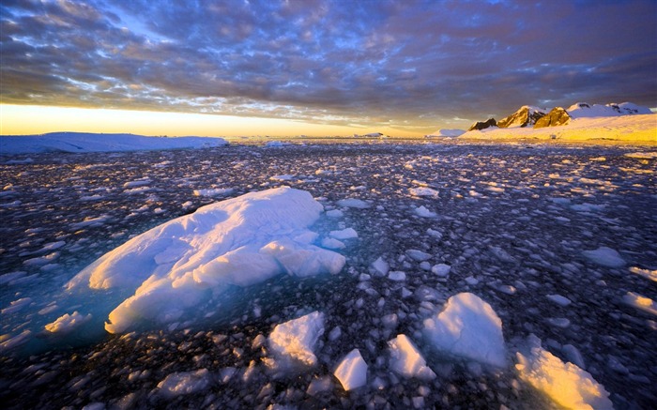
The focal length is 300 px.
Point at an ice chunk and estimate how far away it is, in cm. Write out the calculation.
Location: (209, 256)
Endpoints: (68, 288), (318, 217)
Size in the image = sqrt((318 - 68)^2 + (288 - 217)^2) = 260 px
True size ≈ 350.0 cm
Distance = focal length * true size / size in the image = 300 * 350.0 / 260 = 403.8 cm
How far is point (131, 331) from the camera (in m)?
3.745
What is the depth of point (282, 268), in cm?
401.0
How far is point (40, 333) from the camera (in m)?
3.731
